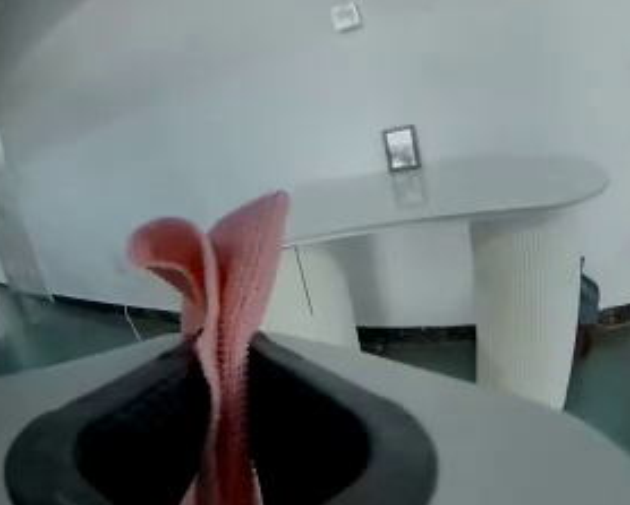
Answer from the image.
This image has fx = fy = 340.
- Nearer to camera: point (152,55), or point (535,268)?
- Of point (152,55) and point (535,268), the shallower in depth is point (535,268).
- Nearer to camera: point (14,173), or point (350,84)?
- Of point (14,173) and point (350,84), the shallower in depth is point (350,84).
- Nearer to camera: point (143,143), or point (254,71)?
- Of point (143,143) and point (254,71), the shallower in depth is point (254,71).
